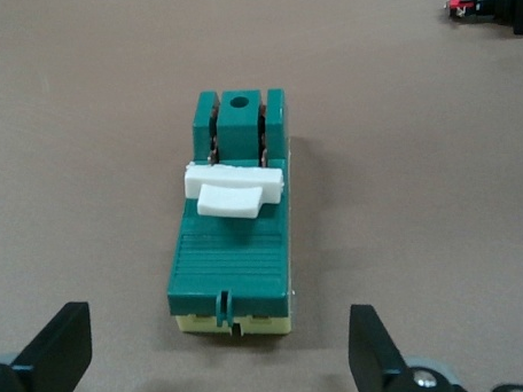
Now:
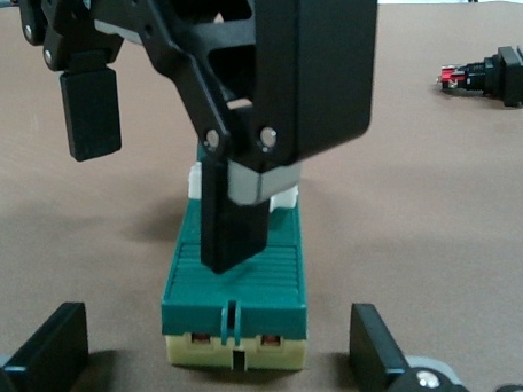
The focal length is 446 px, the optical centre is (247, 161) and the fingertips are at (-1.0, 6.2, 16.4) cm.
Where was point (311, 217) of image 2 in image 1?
[302, 181]
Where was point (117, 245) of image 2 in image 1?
[131, 220]
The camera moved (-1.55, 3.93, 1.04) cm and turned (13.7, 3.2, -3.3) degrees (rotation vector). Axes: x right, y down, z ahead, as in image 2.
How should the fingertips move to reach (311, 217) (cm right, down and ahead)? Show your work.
Match in image 1: (302, 181)
Lens distortion: small
Without the rotation = (302, 181) rotated by (-13.7, -3.2, 3.3) degrees = (274, 293)
Parallax in y = 293 − 217 = 76 px
Pixels from centre = 293 − 161 = 132 px
Depth = (focal length × move down − pixels from centre × move ahead) / parallax = (446 × 3.93 − 132 × 1.04) / 76 = (1752.78 − 137.28) / 76 = 1615.5 / 76 = 21.3 cm
Right of the camera = (x − centre x) × depth / focal length = (311 − 247) × 21.3 / 446 = 3.1 cm
Down from the camera = (y − centre y) × depth / focal length = (217 − 161) × 21.3 / 446 = 2.7 cm
From the fingertips = (right, down, depth) − fingertips = (3.1, 2.7, 21.3) − (-1.0, 6.2, 16.4) = (4.1, -3.5, 4.9) cm
Between the fingers? no
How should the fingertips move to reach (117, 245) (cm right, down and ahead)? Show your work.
Match in image 1: (131, 220)
Lens distortion: small
Without the rotation = (131, 220) rotated by (-13.7, -3.2, 3.3) degrees = (89, 328)
Parallax in y = 328 − 245 = 83 px
Pixels from centre = 328 − 161 = 167 px
Depth = (focal length × move down − pixels from centre × move ahead) / parallax = (446 × 3.93 − 167 × 1.04) / 83 = (1752.78 − 173.68) / 83 = 1579.1 / 83 = 19.0 cm
Right of the camera = (x − centre x) × depth / focal length = (117 − 247) × 19.0 / 446 = -5.5 cm
Down from the camera = (y − centre y) × depth / focal length = (245 − 161) × 19.0 / 446 = 3.6 cm
From the fingertips = (right, down, depth) − fingertips = (-5.5, 3.6, 19.0) − (-1.0, 6.2, 16.4) = (-4.5, -2.6, 2.6) cm
Between the fingers? no
